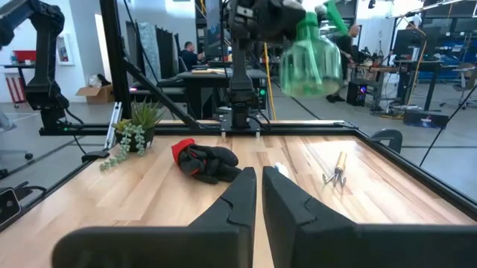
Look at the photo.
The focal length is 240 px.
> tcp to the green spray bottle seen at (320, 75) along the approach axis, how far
Approximately 21.8 cm.
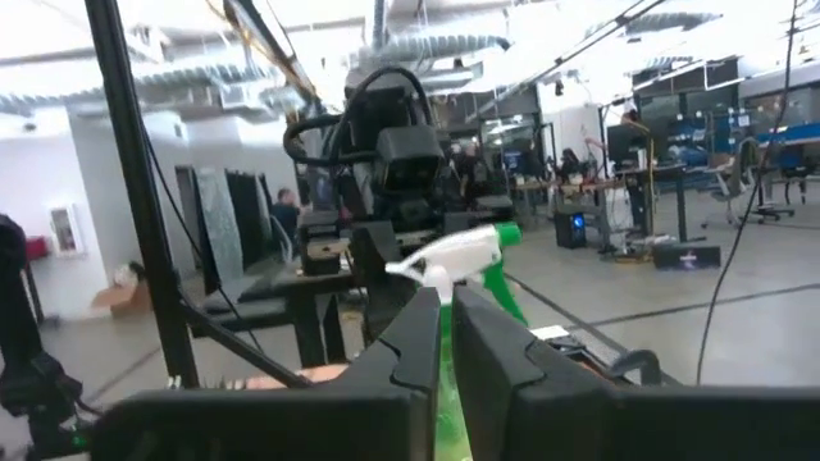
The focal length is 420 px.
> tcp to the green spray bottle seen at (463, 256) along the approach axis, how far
Approximately 16.0 cm.
